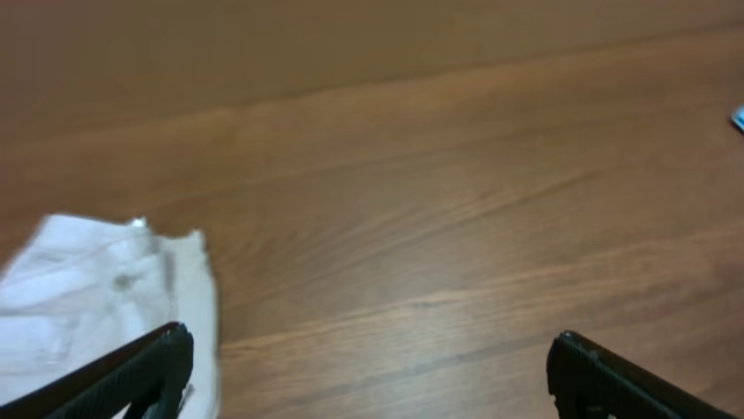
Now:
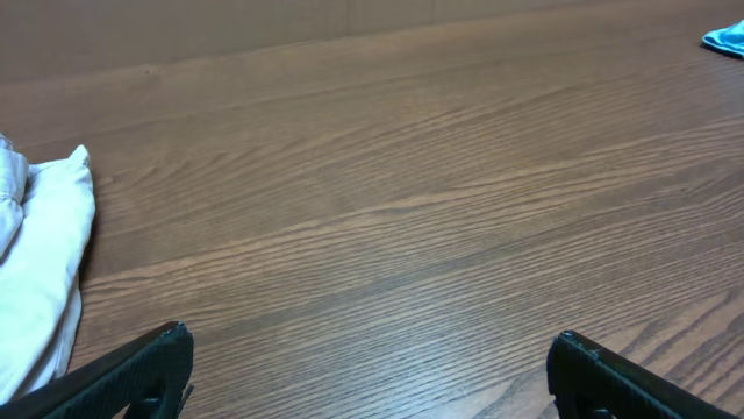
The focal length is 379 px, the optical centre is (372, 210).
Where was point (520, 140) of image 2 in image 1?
[531, 238]
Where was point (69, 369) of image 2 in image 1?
[219, 412]
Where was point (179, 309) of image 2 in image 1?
[277, 376]
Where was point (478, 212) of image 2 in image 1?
[484, 313]
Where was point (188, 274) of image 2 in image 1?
[282, 347]
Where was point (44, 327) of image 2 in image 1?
[207, 394]
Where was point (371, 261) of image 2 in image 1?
[403, 350]
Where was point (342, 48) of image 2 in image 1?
[392, 99]
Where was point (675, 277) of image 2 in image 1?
hidden
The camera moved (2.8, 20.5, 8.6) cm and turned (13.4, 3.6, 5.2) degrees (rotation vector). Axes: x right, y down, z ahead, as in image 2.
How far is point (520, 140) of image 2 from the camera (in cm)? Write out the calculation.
Same point in image 1: (531, 238)
Lens distortion: small
Without the rotation = (531, 238) rotated by (-13.4, -3.6, -5.2) degrees = (515, 314)
Disparity in y = 314 − 140 = 174 px
Pixels from centre = 314 − 210 = 104 px
Depth = (focal length × move down − pixels from centre × move ahead) / disparity = (379 × 20.5 − 104 × 8.6) / 174 = (7769.5 − 894.4) / 174 = 6875.1 / 174 = 39.5 cm
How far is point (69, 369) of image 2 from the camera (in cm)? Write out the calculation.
Same point in image 1: (219, 412)
Lens distortion: small
Without the rotation = (219, 412) rotated by (-13.4, -3.6, -5.2) degrees = (187, 572)
Disparity in y = 572 − 369 = 203 px
Pixels from centre = 572 − 210 = 362 px
Depth = (focal length × move down − pixels from centre × move ahead) / disparity = (379 × 20.5 − 362 × 8.6) / 203 = (7769.5 − 3113.2) / 203 = 4656.3 / 203 = 22.9 cm
